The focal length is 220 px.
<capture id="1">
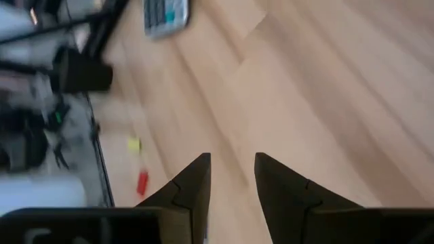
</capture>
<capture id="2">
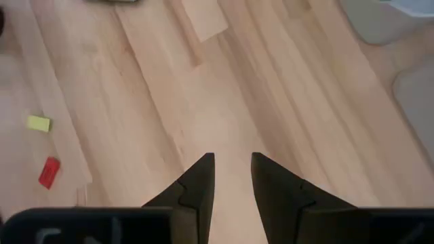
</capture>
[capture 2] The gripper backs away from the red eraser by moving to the right.
